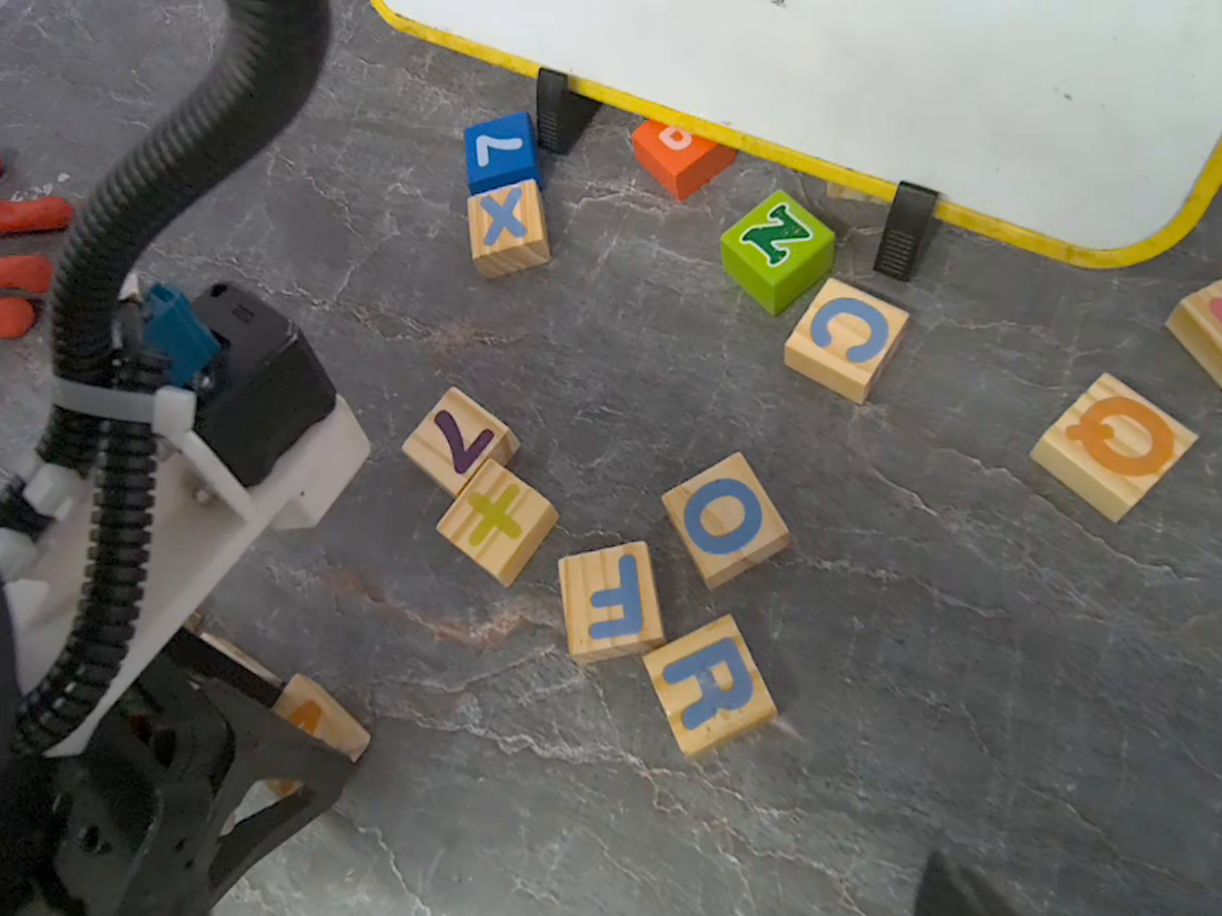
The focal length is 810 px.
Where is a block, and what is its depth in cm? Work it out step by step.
Pixel: (1115, 440)
Endpoints: (1077, 492), (1147, 401)
Apparent span = sqrt((1147 - 1077)^2 + (492 - 401)^2) = 115 px
Actual span: about 3.2 cm
Depth = focal length * actual span / apparent span = 810 * 3.2 / 115 = 22.5 cm
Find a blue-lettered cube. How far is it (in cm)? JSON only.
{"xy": [502, 154], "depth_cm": 33.5}
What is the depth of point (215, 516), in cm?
17.0
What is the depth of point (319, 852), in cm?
26.0
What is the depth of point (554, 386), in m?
0.31
